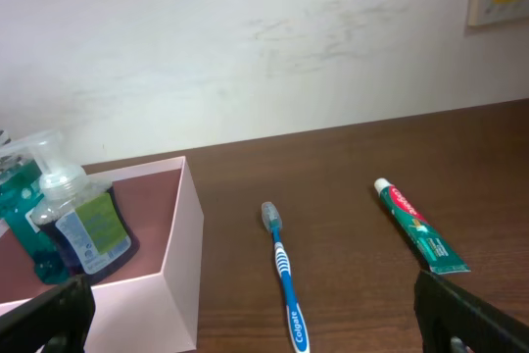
If the image were mirrored left to right before planning, on which side, left or right, would the toothpaste tube appear?
A) right B) left
B)
Does the toothpaste tube appear somewhere other than right of the photo's centre?
A) yes B) no
B)
